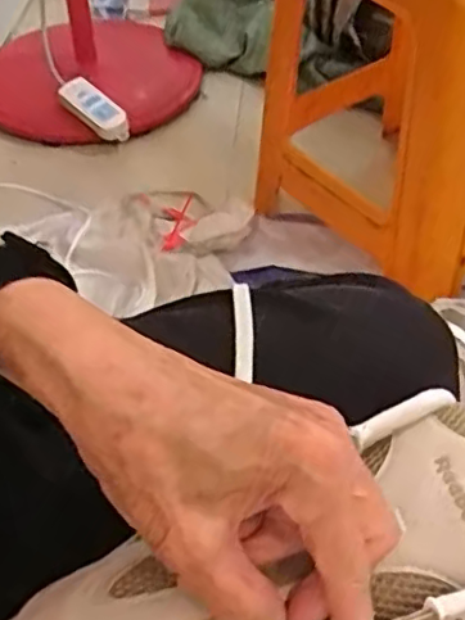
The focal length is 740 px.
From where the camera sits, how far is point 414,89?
79.6 centimetres

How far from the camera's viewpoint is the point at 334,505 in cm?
25.3

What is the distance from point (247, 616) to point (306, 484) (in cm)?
5.9

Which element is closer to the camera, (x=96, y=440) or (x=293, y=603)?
(x=96, y=440)

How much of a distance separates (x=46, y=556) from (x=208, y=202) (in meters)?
0.806

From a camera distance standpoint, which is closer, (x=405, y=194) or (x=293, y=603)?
(x=293, y=603)

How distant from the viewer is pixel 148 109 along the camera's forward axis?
4.336 ft

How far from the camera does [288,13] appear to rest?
2.885ft

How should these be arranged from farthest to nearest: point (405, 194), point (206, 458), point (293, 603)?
point (405, 194)
point (293, 603)
point (206, 458)

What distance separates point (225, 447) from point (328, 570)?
2.42 inches

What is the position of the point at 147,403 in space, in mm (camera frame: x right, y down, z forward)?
(-28, 31, 254)

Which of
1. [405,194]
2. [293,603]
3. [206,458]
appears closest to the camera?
[206,458]

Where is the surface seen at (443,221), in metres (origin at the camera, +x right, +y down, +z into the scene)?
(0.257, -0.108, 0.872)

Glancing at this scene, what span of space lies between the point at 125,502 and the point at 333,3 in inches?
45.12

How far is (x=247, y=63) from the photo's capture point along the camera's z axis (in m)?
1.337

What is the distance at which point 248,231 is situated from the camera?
3.554 ft

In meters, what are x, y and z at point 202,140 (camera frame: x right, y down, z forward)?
(-0.045, -0.278, 1.233)

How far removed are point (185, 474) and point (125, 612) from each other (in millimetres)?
75

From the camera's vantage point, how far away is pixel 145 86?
1.342m

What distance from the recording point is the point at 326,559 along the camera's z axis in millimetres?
261

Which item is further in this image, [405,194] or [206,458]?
[405,194]

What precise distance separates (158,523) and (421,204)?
69.4 cm

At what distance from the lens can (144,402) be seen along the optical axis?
0.254 m
